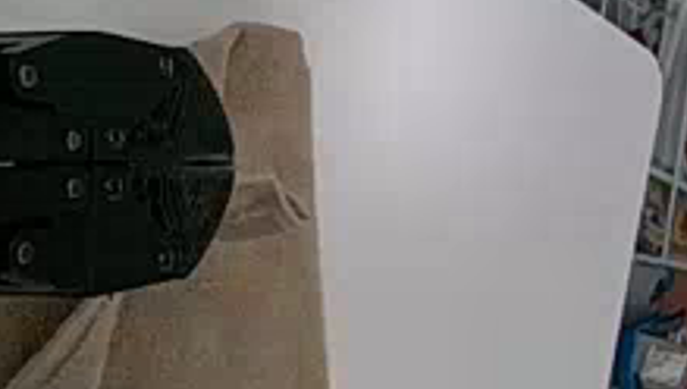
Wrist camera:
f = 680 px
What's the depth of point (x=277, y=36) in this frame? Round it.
It's roughly 0.36 metres from the lens.
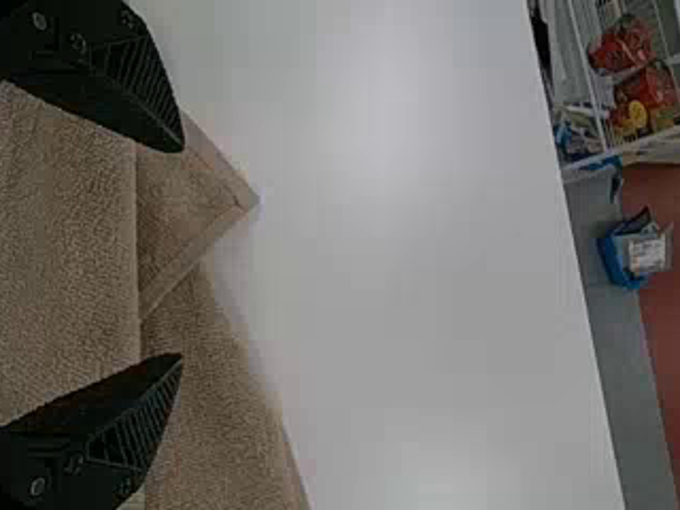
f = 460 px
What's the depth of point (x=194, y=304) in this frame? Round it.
It's roughly 0.24 metres from the lens.
